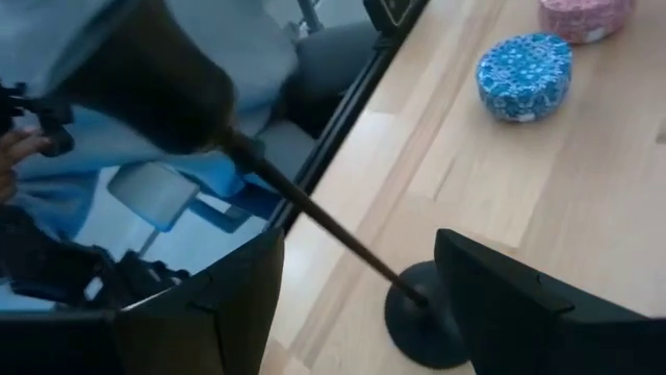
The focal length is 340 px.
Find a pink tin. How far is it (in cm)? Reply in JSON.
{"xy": [584, 20], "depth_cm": 24.6}
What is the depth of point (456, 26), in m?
0.351
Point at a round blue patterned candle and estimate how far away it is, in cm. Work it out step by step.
Pixel: (523, 69)
Opposite edges: (523, 35), (523, 121)
Span in the image = 121 - 35 = 86 px
Actual span ≈ 6.4 cm
Distance = focal length · actual span / span in the image = 340 · 6.4 / 86 = 25.3 cm
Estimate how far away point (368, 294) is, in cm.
25.7
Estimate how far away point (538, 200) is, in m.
0.228
